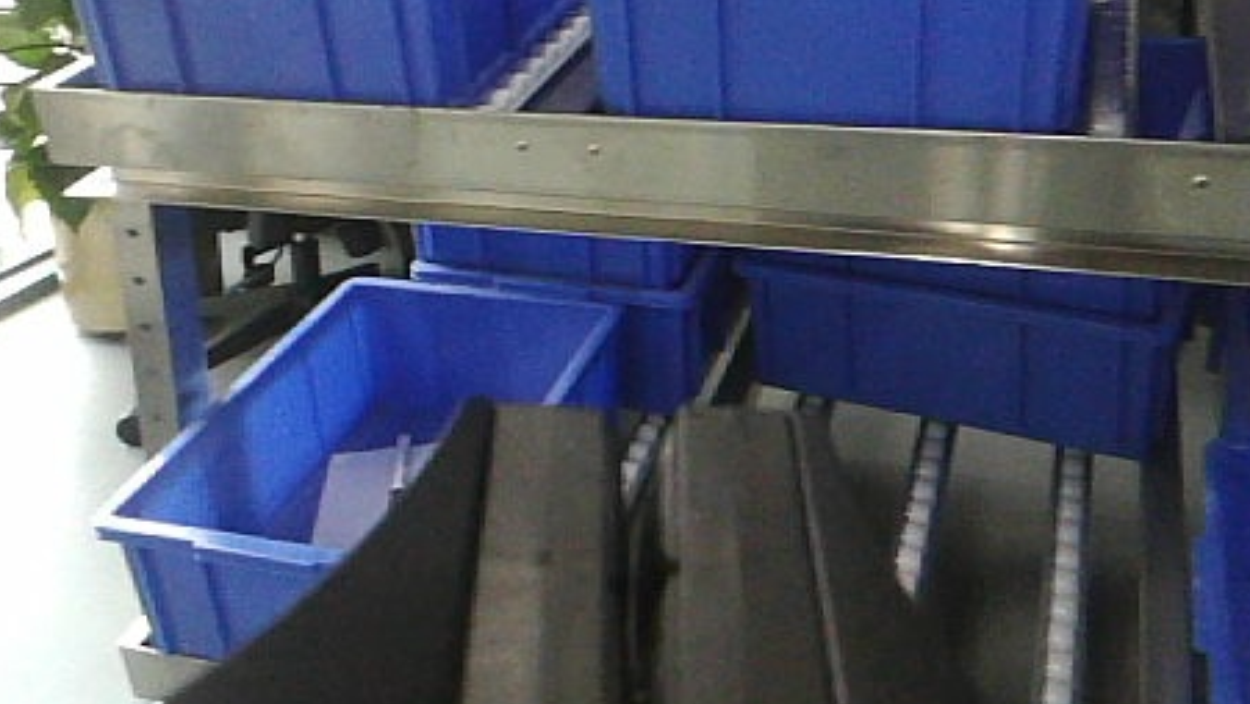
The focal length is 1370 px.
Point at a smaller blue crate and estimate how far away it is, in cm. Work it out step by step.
Position in the image: (311, 386)
Endpoints: (132, 569), (554, 297)
Size in pixels = sqrt((554 - 132)^2 + (569 - 297)^2) = 502 px
True size: about 50.4 cm
Depth = focal length * true size / size in pixels = 1370 * 50.4 / 502 = 137.5 cm
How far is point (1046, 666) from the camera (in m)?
1.240
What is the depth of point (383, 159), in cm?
104.7
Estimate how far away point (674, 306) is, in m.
1.462
